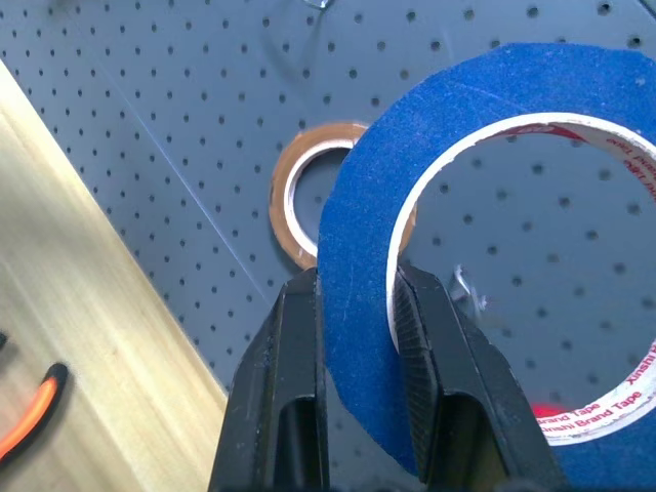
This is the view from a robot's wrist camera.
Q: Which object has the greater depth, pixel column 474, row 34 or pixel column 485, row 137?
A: pixel column 474, row 34
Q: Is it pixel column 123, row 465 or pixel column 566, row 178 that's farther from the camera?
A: pixel column 123, row 465
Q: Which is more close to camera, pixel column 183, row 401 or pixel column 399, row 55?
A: pixel column 399, row 55
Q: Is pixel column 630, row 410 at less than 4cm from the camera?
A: no
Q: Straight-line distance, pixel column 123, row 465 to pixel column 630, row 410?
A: around 29.0cm
